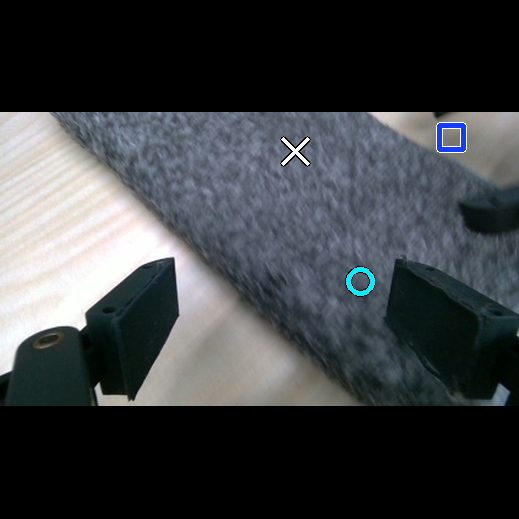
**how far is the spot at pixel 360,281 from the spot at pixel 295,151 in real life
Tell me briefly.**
I get 9 centimetres.

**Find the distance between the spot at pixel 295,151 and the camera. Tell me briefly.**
About 15 centimetres.

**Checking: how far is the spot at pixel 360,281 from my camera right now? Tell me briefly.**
Approximately 11 centimetres.

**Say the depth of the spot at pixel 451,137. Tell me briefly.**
The camera is 18 centimetres from the spot at pixel 451,137.

